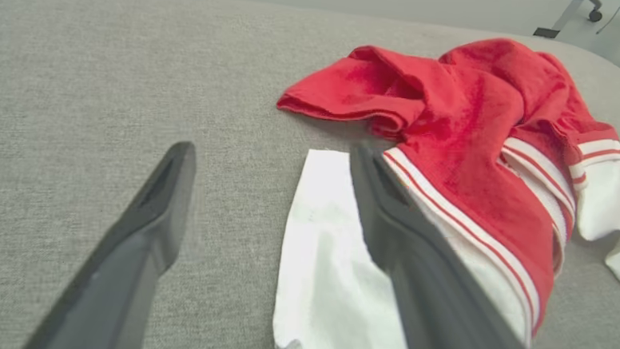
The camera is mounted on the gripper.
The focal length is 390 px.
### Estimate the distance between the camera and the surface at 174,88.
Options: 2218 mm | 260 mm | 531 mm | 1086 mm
260 mm

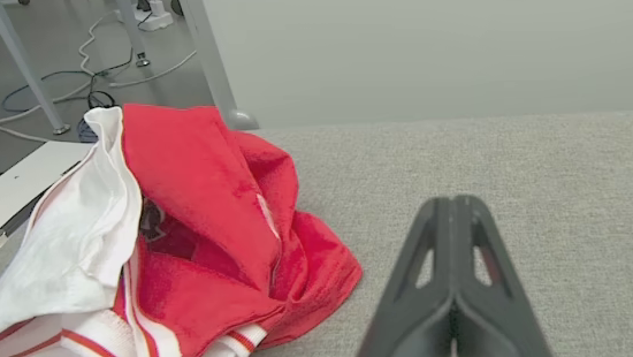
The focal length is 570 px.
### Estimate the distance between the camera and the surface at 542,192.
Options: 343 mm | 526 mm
343 mm

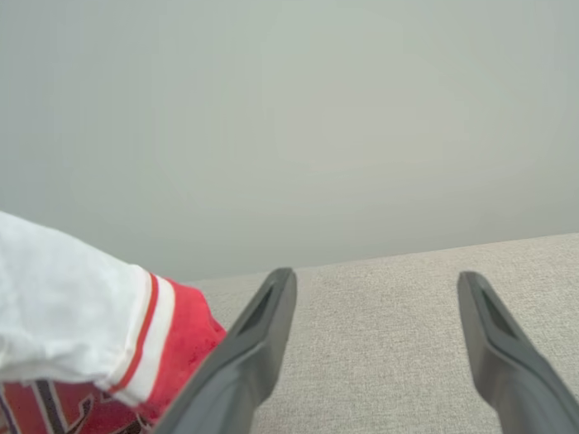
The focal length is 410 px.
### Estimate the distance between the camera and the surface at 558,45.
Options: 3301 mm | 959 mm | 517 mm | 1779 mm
517 mm

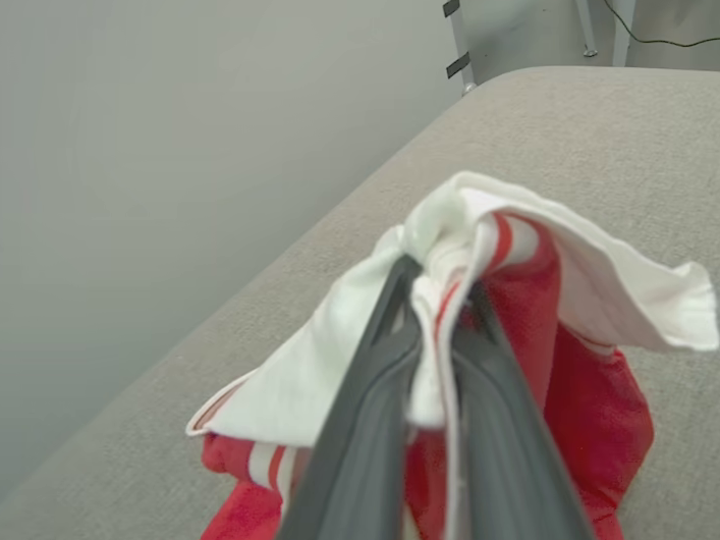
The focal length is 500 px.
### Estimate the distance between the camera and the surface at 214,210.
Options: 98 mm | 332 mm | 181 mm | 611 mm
611 mm

